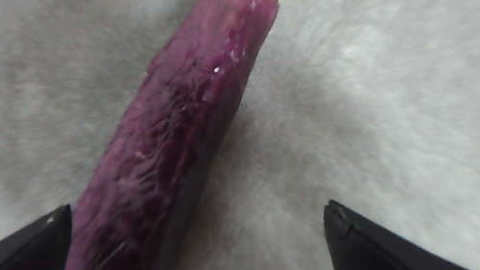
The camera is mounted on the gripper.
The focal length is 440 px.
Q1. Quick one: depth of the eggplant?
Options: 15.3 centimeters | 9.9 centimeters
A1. 15.3 centimeters

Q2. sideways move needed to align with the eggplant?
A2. left by 0.9 centimeters

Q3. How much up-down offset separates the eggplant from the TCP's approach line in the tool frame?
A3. up by 0.8 centimeters

